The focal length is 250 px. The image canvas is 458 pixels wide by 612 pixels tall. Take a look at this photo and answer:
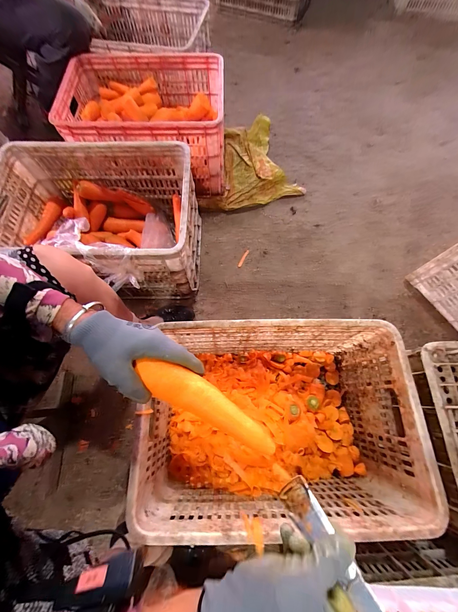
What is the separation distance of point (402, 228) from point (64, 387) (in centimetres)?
123.4

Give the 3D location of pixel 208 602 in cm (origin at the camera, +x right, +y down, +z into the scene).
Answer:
(-1.8, 26.6, 22.1)

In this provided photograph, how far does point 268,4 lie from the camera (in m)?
1.31

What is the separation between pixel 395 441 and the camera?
49.4 centimetres

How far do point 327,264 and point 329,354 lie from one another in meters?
0.32

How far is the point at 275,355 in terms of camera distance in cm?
71.1

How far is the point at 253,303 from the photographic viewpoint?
817 mm

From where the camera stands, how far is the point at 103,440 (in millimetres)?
667

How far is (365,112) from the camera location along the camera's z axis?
1085mm

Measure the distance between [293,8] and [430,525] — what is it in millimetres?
2111

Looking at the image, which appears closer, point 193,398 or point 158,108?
point 193,398

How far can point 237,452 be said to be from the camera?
0.54 meters

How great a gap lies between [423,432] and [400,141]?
3.789ft

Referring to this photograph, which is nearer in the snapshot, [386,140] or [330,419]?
[330,419]

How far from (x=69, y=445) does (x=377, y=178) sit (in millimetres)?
1381

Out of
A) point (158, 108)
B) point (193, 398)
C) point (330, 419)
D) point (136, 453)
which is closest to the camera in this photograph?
point (193, 398)

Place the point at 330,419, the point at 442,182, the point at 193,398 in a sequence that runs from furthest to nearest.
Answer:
the point at 442,182 > the point at 330,419 > the point at 193,398

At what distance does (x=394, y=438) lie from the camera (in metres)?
0.50

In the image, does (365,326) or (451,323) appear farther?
(451,323)

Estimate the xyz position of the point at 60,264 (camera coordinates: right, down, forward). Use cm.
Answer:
(-25.4, -6.2, 37.2)

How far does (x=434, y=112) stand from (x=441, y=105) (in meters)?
0.06

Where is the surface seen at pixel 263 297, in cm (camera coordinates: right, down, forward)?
(11.4, -2.9, 82.1)

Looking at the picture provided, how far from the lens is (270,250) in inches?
34.46
